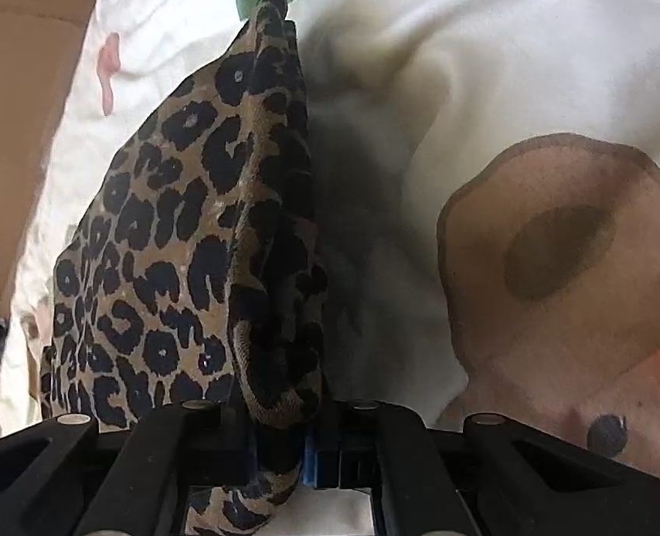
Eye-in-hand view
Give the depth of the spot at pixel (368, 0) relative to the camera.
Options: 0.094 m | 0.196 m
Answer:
0.196 m
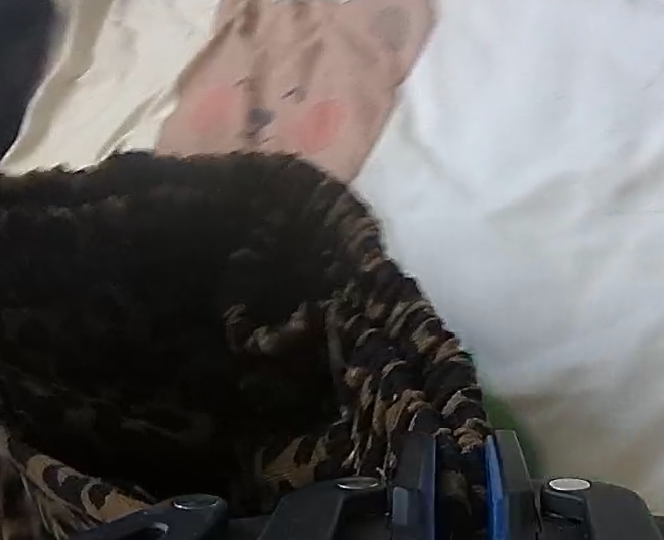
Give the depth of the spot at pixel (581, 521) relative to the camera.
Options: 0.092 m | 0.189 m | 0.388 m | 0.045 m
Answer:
0.092 m
